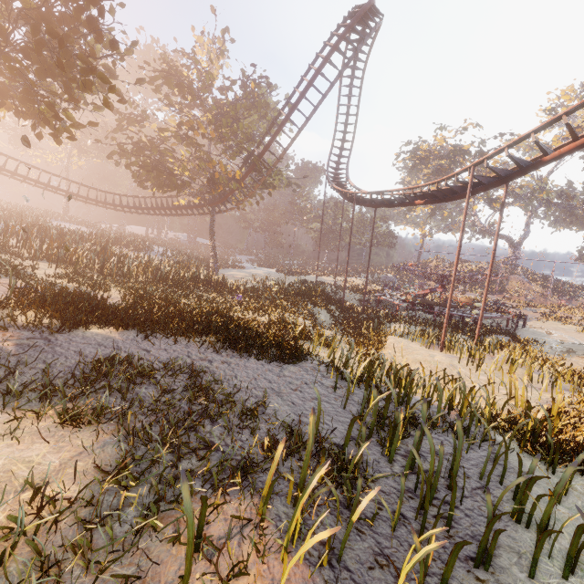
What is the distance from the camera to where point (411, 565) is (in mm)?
2402

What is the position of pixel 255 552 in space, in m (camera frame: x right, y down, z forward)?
(-0.36, 2.55, 2.86)

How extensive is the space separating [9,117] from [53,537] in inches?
2233

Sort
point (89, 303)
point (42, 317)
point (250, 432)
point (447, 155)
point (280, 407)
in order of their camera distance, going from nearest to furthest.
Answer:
point (250, 432), point (280, 407), point (42, 317), point (89, 303), point (447, 155)

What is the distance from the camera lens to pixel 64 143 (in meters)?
43.0

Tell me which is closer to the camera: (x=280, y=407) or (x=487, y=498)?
(x=487, y=498)

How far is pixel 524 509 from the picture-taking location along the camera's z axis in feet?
12.8

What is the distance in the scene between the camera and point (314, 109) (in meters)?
21.6

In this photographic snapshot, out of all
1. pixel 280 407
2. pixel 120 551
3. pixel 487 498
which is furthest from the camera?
pixel 280 407

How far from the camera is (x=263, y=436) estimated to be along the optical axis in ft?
15.5

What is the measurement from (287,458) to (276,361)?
4.22 meters

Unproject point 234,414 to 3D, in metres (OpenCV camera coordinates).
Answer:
(-0.97, 2.08, 4.96)

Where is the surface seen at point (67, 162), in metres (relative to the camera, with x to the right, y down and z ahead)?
(-36.40, -20.89, 47.25)

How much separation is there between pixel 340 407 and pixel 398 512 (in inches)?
116

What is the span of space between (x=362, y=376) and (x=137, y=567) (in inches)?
252

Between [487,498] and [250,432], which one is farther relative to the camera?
[250,432]

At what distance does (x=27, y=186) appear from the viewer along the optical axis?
204 feet

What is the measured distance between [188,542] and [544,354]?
22.0 metres

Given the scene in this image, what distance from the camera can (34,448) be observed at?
3.50 metres

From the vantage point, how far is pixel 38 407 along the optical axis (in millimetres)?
4230

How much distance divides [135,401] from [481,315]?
16.7m

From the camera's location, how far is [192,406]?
5168mm

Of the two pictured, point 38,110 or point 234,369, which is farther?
point 38,110
